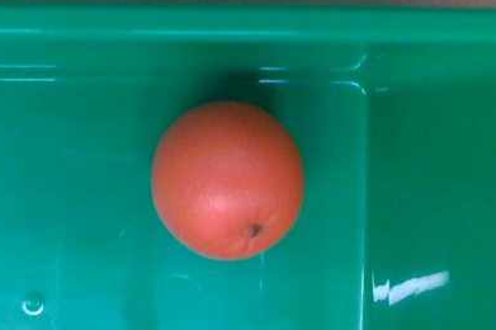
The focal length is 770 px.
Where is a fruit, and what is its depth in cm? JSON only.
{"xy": [227, 178], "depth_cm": 33.0}
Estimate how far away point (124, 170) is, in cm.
39.4
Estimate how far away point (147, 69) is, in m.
0.39
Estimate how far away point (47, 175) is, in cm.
39.1
